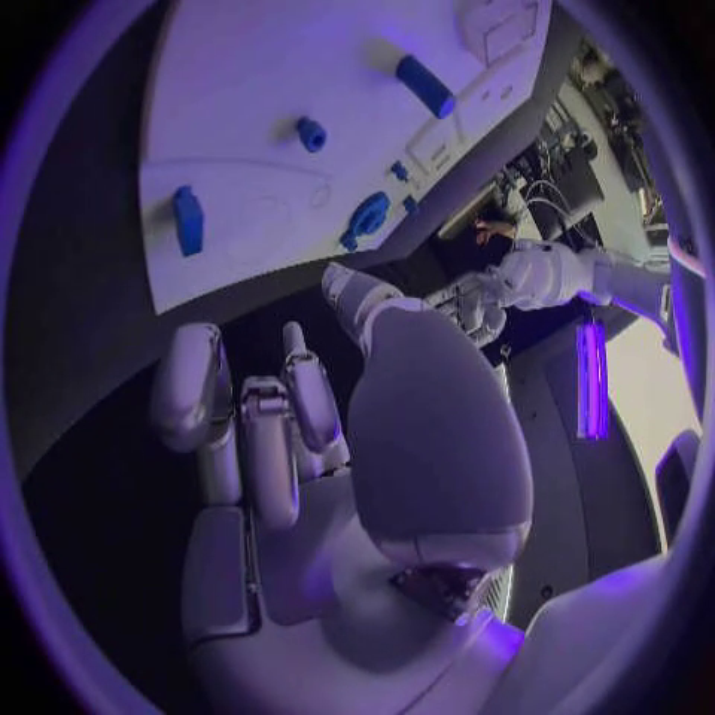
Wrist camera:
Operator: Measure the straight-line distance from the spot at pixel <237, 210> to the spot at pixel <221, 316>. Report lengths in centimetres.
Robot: 13.9
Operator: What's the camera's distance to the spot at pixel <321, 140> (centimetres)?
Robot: 8.4
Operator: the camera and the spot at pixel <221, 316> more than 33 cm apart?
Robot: No
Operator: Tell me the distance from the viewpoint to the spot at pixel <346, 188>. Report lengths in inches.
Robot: 6.9
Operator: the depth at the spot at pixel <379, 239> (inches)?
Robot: 14.4
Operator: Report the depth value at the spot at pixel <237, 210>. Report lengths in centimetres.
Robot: 11.2
